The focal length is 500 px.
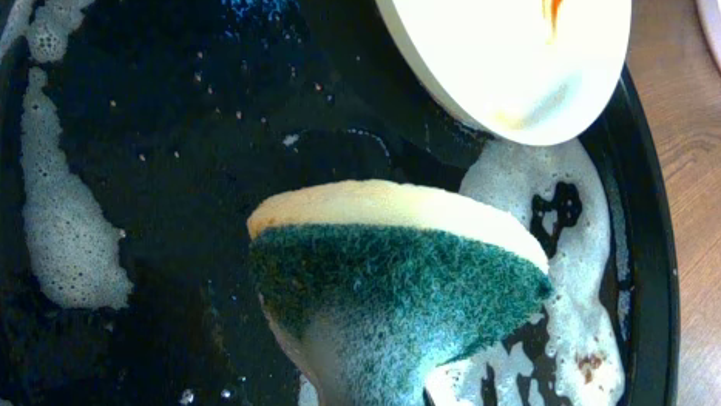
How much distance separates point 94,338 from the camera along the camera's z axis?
0.13 m

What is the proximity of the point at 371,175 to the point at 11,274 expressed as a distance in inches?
4.66

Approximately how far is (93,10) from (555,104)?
226 mm

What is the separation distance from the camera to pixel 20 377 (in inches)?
4.74

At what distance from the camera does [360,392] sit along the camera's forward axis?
0.08 m

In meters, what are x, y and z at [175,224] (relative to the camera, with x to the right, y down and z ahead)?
(-0.054, 0.006, 0.150)

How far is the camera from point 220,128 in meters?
0.16

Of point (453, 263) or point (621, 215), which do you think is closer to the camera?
point (453, 263)

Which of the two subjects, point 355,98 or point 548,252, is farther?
point 548,252

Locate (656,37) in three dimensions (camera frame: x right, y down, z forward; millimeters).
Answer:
(255, -142, 421)

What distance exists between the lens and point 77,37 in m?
0.14

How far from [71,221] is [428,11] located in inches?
6.75

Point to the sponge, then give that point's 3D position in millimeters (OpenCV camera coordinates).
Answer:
[394,295], at (5, 15, 79)

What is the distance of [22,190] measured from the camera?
129 mm

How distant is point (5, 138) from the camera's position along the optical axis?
13.0 cm

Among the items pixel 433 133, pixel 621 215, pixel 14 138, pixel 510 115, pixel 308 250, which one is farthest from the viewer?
pixel 621 215

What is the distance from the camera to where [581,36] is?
0.29m

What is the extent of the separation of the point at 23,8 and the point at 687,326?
0.42 meters
